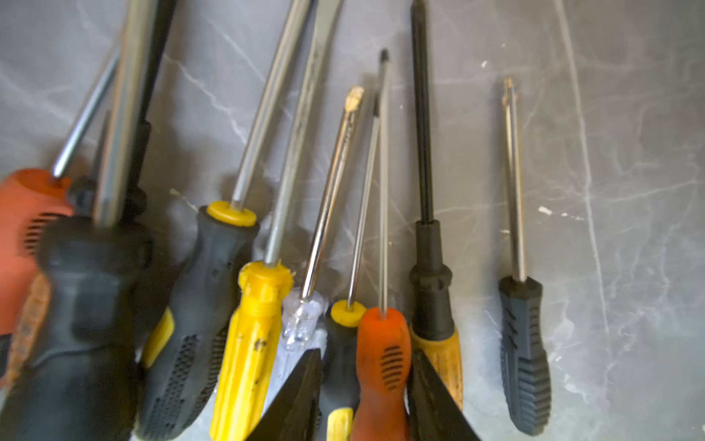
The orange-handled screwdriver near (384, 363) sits three inches from the camera.
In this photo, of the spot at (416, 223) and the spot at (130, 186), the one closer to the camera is the spot at (130, 186).
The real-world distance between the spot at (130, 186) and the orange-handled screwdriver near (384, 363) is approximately four inches.
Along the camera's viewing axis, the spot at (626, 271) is five inches out.
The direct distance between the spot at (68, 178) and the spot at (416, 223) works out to five inches.
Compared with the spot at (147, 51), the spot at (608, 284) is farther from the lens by two inches.
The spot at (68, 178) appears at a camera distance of three inches.
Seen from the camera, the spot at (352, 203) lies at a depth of four inches.
